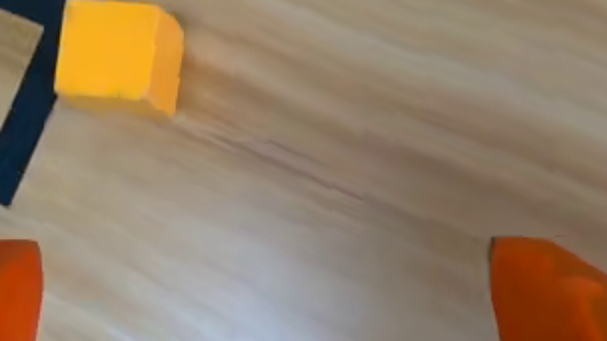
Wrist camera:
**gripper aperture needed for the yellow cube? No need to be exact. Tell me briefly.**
Roughly 5 centimetres.

